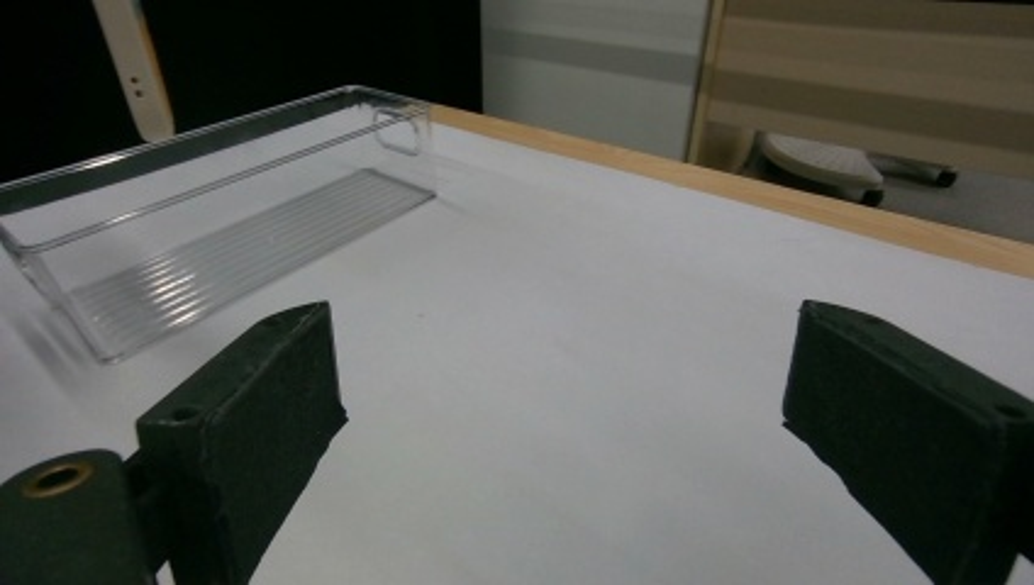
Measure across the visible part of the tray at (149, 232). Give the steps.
Actual size ≈ 25.0 cm
Edges: (33, 280), (433, 165)
Apparent size = √((433 − 33)² + (280 − 165)²) = 416 px
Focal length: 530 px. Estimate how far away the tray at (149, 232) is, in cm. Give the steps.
Distance = focal length × actual size ÷ apparent size = 530 × 25.0 ÷ 416 = 31.9 cm
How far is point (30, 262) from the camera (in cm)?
25.2
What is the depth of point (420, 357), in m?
0.279
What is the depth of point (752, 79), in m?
1.336
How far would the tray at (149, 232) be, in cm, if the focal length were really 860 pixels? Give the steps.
Distance = focal length × actual size ÷ apparent size = 860 × 25.0 ÷ 416 = 51.7 cm
